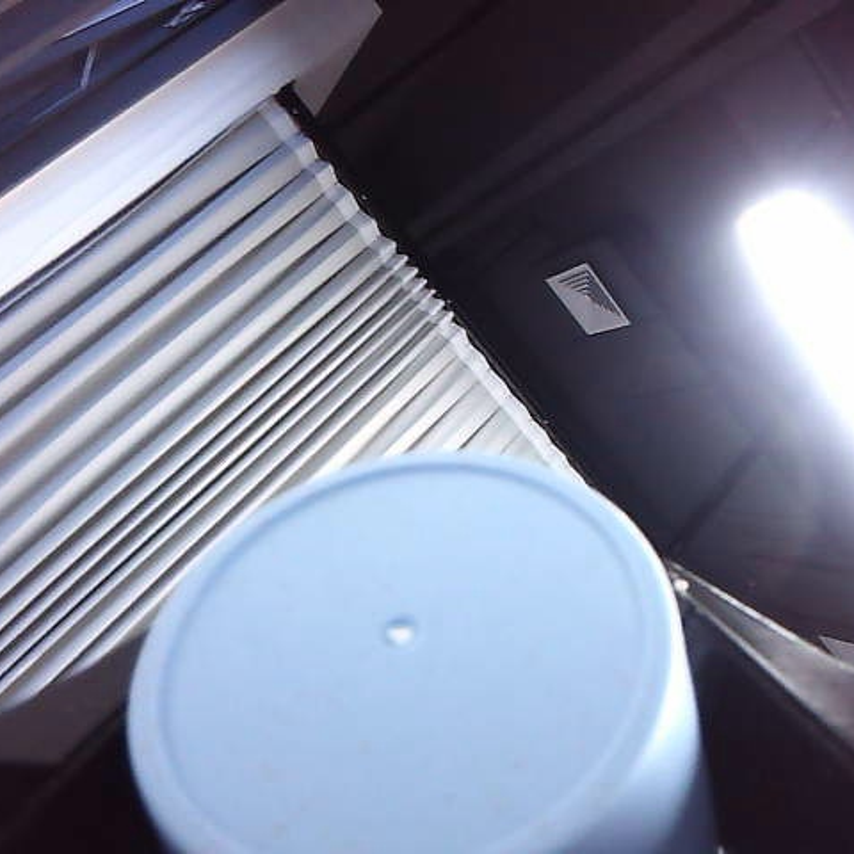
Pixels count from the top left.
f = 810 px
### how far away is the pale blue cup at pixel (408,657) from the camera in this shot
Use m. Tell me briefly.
0.085 m, roughly.

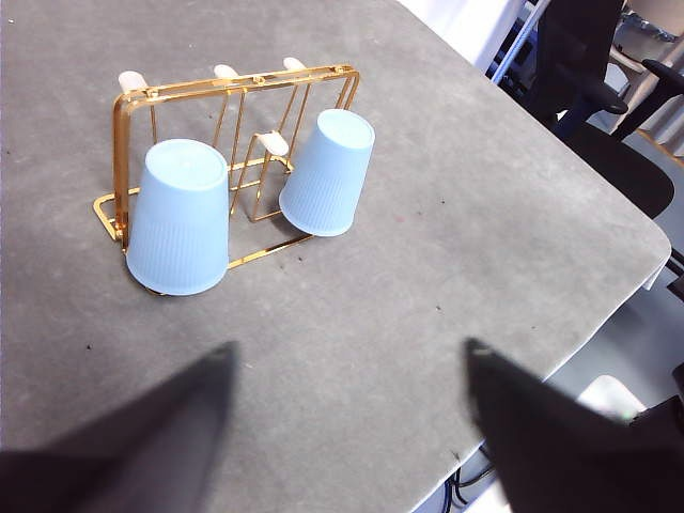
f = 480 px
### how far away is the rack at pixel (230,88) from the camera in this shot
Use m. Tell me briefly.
0.385 m, roughly.

